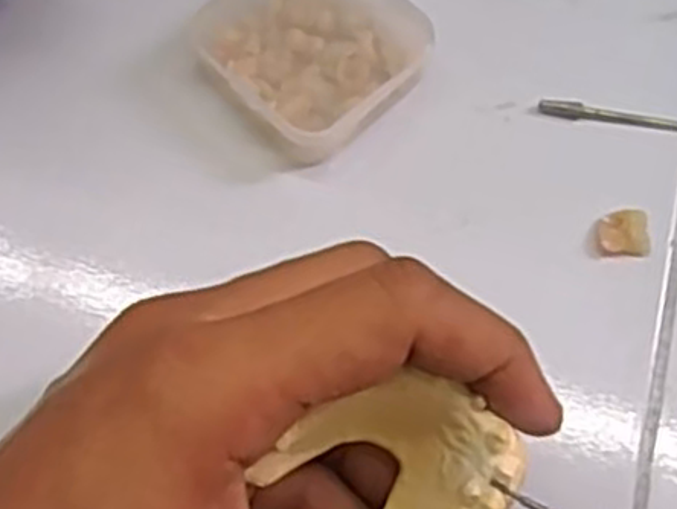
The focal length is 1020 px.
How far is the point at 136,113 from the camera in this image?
30.6cm

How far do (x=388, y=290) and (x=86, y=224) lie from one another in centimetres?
12.1

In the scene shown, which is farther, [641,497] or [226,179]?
[226,179]

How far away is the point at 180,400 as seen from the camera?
0.197 metres

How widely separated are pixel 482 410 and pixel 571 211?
3.73 inches

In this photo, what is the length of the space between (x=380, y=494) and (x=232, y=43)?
141 mm

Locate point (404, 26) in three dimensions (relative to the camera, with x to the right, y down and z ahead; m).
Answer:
(0.020, -0.068, 0.303)

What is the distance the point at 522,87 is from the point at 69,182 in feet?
0.455

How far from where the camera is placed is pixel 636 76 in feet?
1.026

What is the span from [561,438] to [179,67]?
0.156m

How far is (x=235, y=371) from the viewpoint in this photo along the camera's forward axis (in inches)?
7.84

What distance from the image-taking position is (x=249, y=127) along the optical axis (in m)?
0.302

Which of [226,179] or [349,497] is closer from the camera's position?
[349,497]

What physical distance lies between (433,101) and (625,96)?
5.9 cm

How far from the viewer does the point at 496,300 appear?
0.945ft

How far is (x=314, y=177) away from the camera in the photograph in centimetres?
29.9

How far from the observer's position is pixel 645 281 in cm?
29.0

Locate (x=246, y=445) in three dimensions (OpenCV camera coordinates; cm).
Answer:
(-1.8, 3.8, 20.2)

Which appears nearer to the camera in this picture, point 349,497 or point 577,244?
point 349,497

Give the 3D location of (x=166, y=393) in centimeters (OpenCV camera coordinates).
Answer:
(-3.3, 2.7, 19.7)

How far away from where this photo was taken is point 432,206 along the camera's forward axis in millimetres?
297
